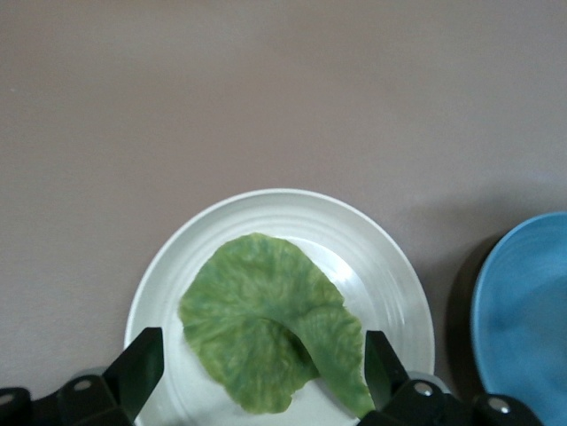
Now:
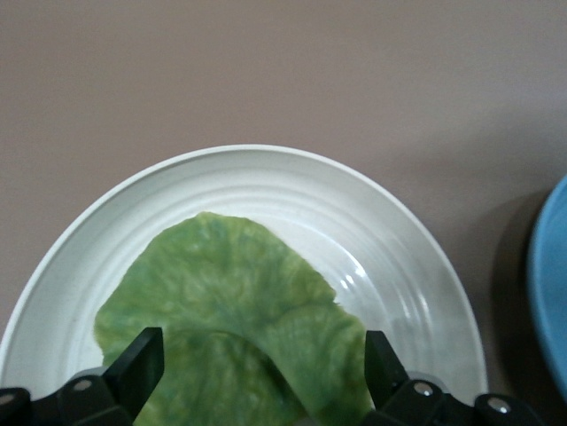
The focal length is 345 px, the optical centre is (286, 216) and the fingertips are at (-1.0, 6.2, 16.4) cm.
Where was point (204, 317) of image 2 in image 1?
[255, 308]
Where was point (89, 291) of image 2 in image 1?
[175, 282]
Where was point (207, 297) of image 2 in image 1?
[258, 294]
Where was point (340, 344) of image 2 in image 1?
[344, 334]
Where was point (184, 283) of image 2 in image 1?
[243, 283]
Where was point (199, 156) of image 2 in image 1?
[257, 194]
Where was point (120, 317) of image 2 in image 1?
[197, 302]
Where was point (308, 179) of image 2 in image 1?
[332, 216]
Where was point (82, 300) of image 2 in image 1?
[171, 288]
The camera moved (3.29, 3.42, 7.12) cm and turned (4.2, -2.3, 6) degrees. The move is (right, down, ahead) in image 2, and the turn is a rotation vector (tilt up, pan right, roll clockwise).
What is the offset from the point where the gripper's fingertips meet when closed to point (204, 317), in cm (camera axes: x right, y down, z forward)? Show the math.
Match in image 1: (255, 308)
Lens distortion: small
Corrected for the turn = (255, 308) rotated by (-4.2, 2.3, -6) degrees = (280, 337)
Shift in x = 280 - 204 = 76 px
Pixels from centre = 280 - 286 = -6 px
Depth = (focal length * move right - pixels from centre * move ahead) / shift = (345 * 3.29 - (-6) * 7.12) / 76 = (1135.05 - (-42.72)) / 76 = 1177.77 / 76 = 15.5 cm
Right of the camera = (x - centre x) * depth / focal length = (204 - 286) * 15.5 / 345 = -3.7 cm
Down from the camera = (y - centre y) * depth / focal length = (317 - 216) * 15.5 / 345 = 4.5 cm
Offset = (right, down, depth) - fingertips = (-3.7, 4.5, 15.5) - (-1.0, 6.2, 16.4) = (-2.7, -1.7, -0.9) cm
Between the fingers? maybe
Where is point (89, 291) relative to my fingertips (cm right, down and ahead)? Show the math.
Match in image 1: (175, 282)
Lens distortion: small
Corrected for the turn = (175, 282) rotated by (-4.2, 2.3, -6) degrees = (197, 318)
Shift in x = 197 - 89 = 108 px
Pixels from centre = 197 - 286 = -89 px
Depth = (focal length * move right - pixels from centre * move ahead) / shift = (345 * 3.29 - (-89) * 7.12) / 108 = (1135.05 - (-633.68)) / 108 = 1768.73 / 108 = 16.4 cm
Right of the camera = (x - centre x) * depth / focal length = (89 - 286) * 16.4 / 345 = -9.4 cm
Down from the camera = (y - centre y) * depth / focal length = (291 - 216) * 16.4 / 345 = 3.6 cm
Offset = (right, down, depth) - fingertips = (-9.4, 3.6, 16.4) - (-1.0, 6.2, 16.4) = (-8.4, -2.6, 0.0) cm
Between the fingers? no
